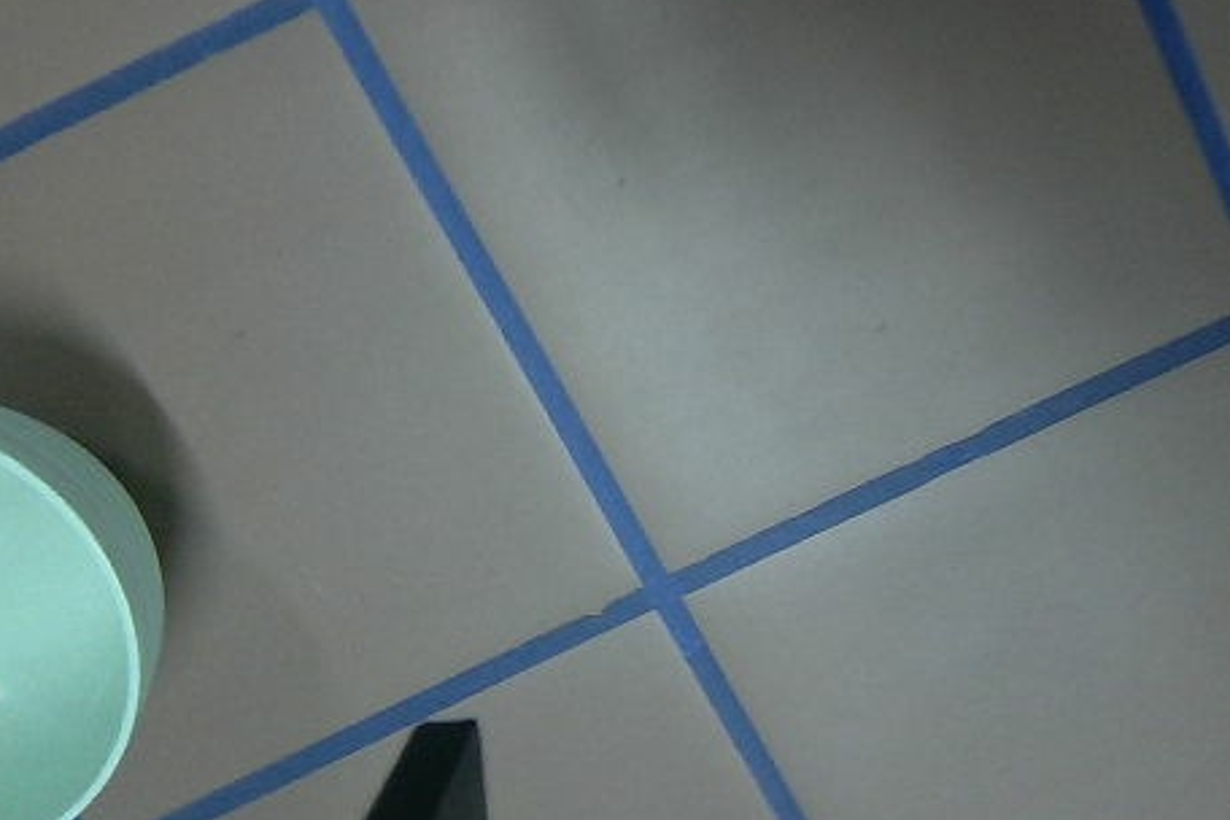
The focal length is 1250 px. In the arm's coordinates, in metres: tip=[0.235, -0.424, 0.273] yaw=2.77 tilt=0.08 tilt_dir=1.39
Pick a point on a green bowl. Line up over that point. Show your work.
Green bowl: pixel (25, 567)
Where the gripper would land: (790, 312)
Error right in the image ≈ -0.263 m
Error up in the image ≈ -0.080 m
Image right, in the arm's axes = (cos(yaw), sin(yaw)) = (cos(2.77), sin(2.77)) = (-0.932, 0.363)
Image up, in the arm's axes = (-sin(yaw), cos(yaw)) = (-0.363, -0.932)
Move = error right × image right + error up × image up = -0.263 × (-0.932, 0.363) + (-0.080) × (-0.363, -0.932) = (0.274, -0.021) m
Goal = tip + move = (0.235, -0.424) + (0.274, -0.021) = (0.509, -0.445) m
Distance to move = √(0.274² + (-0.021)²) = 0.275 m
Lined up to begin with (within 0.02 m)? 0.275 ≥ 0.02, so no
